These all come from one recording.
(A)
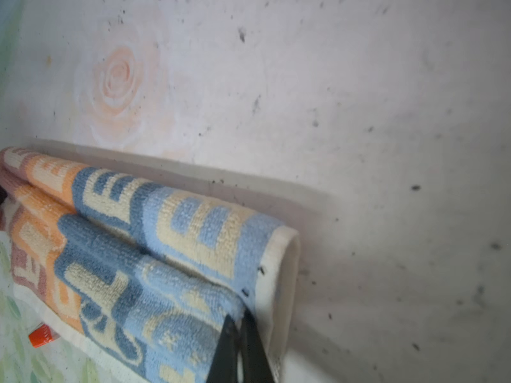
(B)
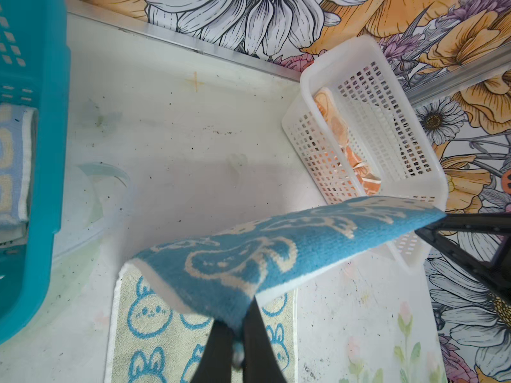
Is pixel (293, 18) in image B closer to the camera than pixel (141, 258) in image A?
no
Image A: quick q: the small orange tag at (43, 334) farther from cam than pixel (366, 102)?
yes
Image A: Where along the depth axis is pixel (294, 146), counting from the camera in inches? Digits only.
3.7
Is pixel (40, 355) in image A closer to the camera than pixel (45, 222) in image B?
no
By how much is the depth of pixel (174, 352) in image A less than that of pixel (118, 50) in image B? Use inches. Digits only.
7.0
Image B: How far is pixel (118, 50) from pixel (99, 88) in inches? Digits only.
2.5
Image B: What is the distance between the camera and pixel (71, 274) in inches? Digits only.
8.6
